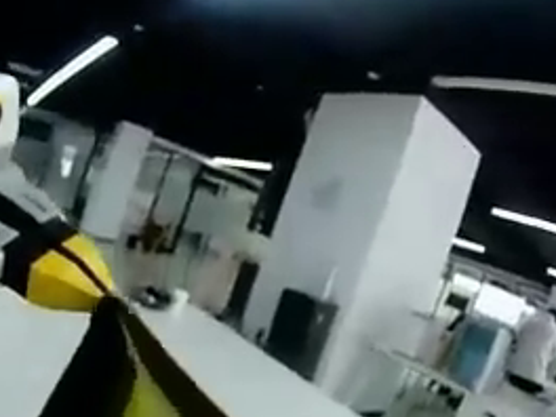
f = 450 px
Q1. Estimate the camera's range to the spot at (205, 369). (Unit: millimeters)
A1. Estimated at 1201 mm.

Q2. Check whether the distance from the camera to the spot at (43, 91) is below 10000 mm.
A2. Yes

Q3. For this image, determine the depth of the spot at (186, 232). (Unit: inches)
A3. Somewhere near 267.9 in.

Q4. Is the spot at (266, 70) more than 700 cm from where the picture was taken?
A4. No

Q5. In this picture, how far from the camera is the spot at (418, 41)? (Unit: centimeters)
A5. Estimated at 281.2 cm.

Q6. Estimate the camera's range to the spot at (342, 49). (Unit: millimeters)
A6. The depth is 3306 mm.

